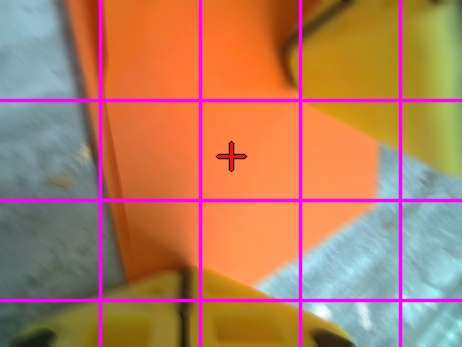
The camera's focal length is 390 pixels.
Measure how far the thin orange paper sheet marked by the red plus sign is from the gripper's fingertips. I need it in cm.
3.5
